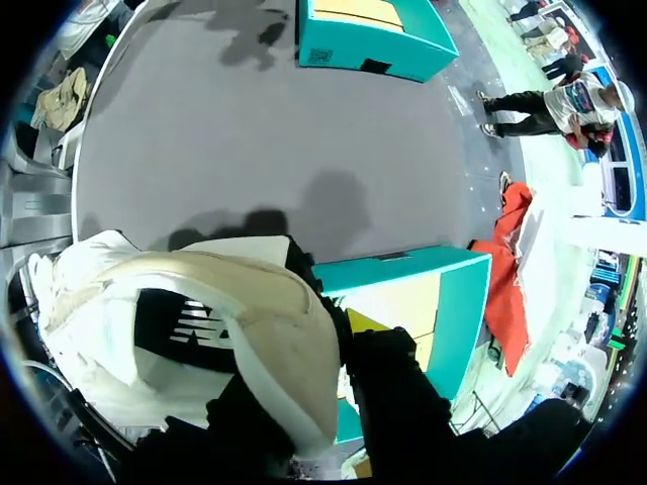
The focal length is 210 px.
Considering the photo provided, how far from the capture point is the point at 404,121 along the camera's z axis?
387 millimetres

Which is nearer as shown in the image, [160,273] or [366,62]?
[160,273]

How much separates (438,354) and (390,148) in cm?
48.7

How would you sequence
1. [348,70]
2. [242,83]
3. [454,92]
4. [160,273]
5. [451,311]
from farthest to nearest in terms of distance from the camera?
[454,92] → [451,311] → [348,70] → [242,83] → [160,273]

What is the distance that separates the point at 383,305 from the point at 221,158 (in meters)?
0.41

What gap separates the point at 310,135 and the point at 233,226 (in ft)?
0.69

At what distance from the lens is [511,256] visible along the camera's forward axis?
1.27m

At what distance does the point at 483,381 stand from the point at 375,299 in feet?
9.63

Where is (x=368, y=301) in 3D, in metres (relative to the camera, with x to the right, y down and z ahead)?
(0.078, 0.133, 0.395)

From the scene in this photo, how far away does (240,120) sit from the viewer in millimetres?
327

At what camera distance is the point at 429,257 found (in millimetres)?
335

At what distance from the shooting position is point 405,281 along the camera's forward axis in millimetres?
257

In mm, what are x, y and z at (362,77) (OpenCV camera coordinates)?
(72, -327, 361)

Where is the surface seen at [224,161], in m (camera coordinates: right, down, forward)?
(-0.180, -0.125, 0.329)

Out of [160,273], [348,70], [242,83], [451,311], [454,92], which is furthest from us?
[454,92]

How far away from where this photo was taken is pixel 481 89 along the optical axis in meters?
1.35

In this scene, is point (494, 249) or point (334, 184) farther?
point (494, 249)

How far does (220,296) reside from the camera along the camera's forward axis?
63mm

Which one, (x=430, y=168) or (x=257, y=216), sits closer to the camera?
(x=257, y=216)

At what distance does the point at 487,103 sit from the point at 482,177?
805mm

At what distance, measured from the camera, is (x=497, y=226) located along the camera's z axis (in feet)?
4.74

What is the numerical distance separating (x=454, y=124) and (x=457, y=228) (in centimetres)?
25.8

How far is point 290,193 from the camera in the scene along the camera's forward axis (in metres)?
0.36
